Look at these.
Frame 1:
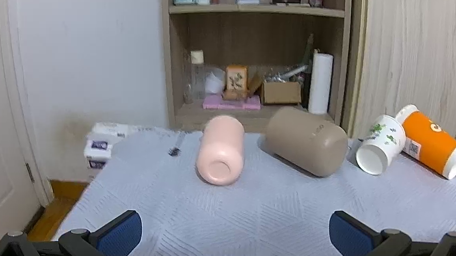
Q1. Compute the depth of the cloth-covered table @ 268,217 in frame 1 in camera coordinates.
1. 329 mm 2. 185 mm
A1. 1

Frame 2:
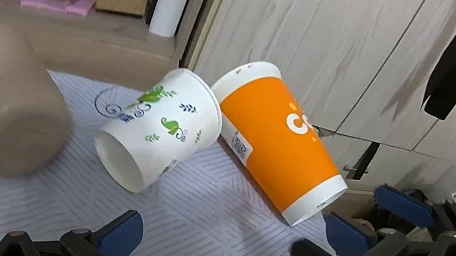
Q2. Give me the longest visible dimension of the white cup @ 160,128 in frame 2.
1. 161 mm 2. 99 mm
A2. 2

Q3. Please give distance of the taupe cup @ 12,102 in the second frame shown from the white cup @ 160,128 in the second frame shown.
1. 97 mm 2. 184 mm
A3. 1

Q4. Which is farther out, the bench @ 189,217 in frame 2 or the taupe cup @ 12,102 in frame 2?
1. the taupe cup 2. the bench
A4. 2

